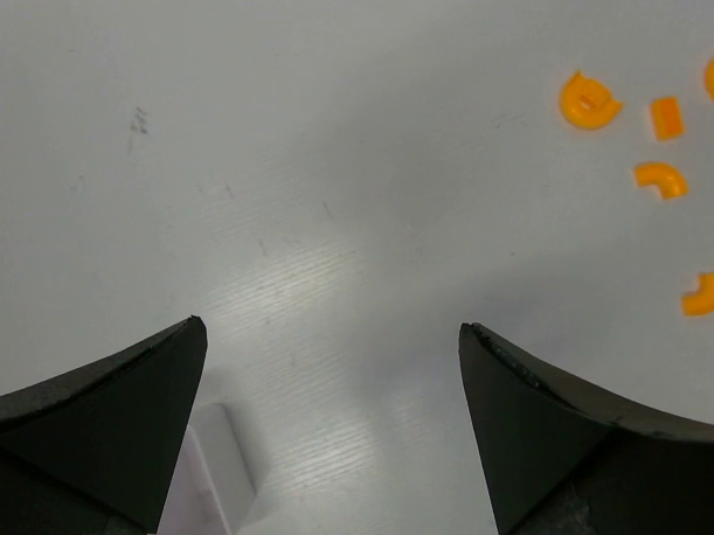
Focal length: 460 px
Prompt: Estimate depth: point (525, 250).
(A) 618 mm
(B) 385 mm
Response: (B)

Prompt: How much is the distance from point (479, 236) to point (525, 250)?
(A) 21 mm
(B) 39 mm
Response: (B)

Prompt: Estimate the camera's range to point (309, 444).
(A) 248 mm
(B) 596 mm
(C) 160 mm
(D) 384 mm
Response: (D)

